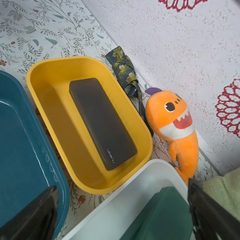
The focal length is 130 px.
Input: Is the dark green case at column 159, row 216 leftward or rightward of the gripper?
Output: right
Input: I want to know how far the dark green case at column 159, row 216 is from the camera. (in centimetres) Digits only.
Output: 22.1
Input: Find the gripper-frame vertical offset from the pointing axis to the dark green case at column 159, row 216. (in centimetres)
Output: 14.7 down
